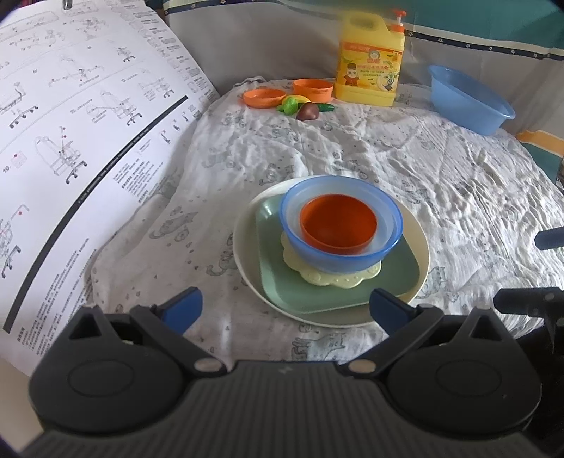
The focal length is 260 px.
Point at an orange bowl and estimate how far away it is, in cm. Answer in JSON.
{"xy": [335, 223], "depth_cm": 23.3}
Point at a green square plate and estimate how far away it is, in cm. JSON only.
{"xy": [288, 291], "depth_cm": 21.6}
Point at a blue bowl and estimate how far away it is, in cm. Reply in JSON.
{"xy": [388, 215], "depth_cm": 22.0}
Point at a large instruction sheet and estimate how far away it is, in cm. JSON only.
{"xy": [102, 94], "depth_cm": 31.3}
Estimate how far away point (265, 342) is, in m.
0.18
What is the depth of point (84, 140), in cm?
27.1
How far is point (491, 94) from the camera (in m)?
0.53
